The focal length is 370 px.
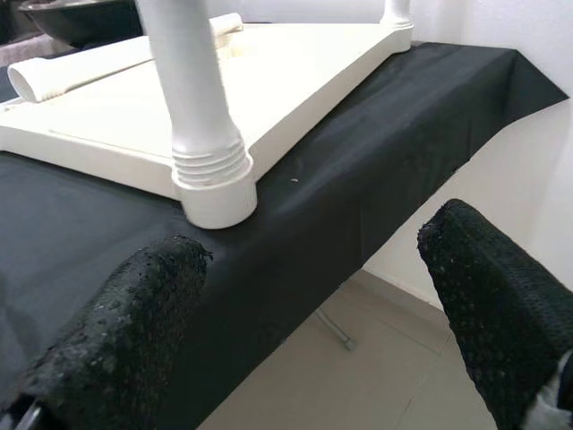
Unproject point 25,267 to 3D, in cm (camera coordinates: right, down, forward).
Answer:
(-19.3, 4.0, 26.0)

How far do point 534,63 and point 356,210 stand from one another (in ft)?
1.426

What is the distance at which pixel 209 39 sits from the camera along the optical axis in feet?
0.674

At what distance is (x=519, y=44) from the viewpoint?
537 mm

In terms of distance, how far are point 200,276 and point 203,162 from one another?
0.481 ft

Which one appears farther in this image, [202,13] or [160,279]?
[202,13]

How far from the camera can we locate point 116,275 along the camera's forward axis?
0.241 feet

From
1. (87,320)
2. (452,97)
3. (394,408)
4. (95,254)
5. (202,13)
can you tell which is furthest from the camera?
(394,408)

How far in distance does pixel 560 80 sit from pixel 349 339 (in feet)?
2.315

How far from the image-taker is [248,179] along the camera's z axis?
0.262 metres

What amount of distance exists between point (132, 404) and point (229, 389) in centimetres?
21.8

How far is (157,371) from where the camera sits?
0.232 ft

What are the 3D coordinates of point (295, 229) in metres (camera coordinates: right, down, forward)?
(0.004, 0.013, 0.270)

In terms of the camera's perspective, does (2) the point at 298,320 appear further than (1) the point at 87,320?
Yes

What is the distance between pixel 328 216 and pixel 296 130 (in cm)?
11.1

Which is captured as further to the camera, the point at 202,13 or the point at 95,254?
the point at 95,254

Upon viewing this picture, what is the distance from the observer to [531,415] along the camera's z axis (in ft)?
0.200

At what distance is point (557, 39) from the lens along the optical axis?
19.95 inches

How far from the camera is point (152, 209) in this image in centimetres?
30.7

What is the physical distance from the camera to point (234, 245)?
10.04 inches

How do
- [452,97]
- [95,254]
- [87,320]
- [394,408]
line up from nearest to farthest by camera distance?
[87,320]
[95,254]
[452,97]
[394,408]

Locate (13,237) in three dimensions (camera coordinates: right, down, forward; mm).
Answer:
(-226, 21, 293)

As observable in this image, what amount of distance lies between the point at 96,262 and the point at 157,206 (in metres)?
0.072
